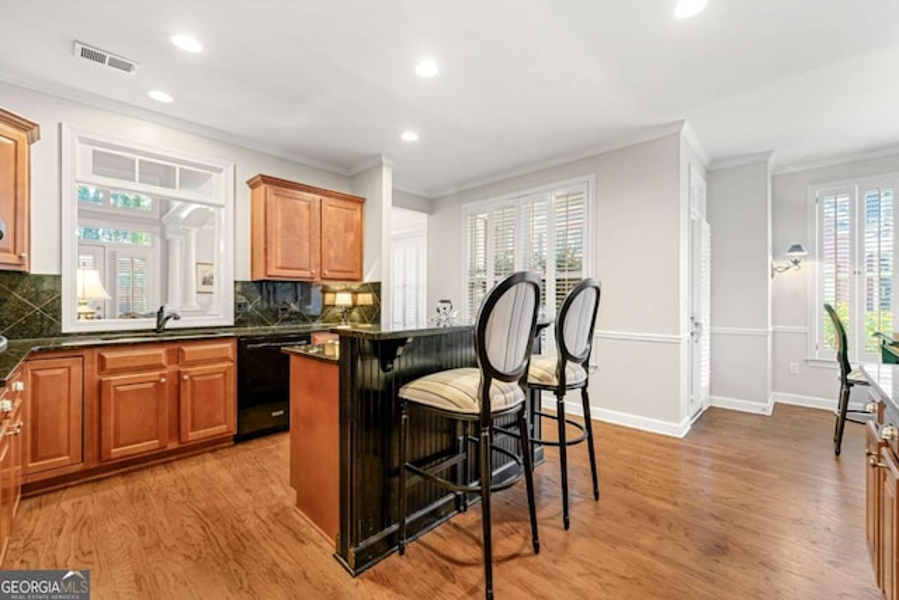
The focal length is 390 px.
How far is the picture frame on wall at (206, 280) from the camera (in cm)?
387.7
